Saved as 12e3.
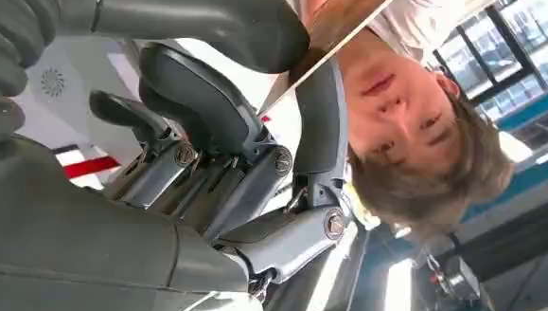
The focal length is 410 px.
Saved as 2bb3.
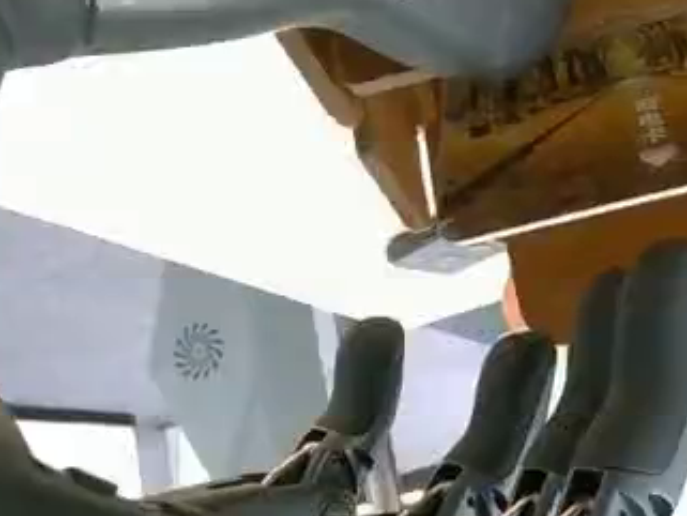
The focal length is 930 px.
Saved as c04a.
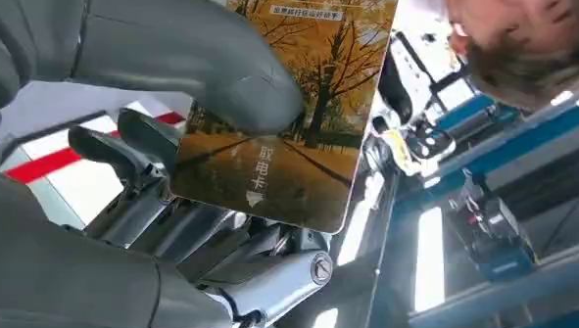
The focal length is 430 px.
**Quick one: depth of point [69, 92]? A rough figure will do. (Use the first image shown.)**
1.4m.

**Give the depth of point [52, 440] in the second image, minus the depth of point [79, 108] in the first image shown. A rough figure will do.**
1.7m.

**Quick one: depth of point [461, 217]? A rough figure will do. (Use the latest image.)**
2.3m.

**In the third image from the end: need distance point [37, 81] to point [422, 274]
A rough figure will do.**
2.0m.

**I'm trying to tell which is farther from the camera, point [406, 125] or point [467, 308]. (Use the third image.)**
Point [467, 308].

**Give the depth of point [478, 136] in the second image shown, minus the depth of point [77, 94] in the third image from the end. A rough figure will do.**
-1.2m.

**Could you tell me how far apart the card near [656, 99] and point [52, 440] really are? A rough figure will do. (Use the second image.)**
3.1m.

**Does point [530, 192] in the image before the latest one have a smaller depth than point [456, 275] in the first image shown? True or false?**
True.

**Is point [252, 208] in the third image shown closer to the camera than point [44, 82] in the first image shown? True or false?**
True.

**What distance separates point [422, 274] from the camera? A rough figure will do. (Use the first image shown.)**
2.2m.

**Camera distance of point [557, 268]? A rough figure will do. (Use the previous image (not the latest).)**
0.2m.

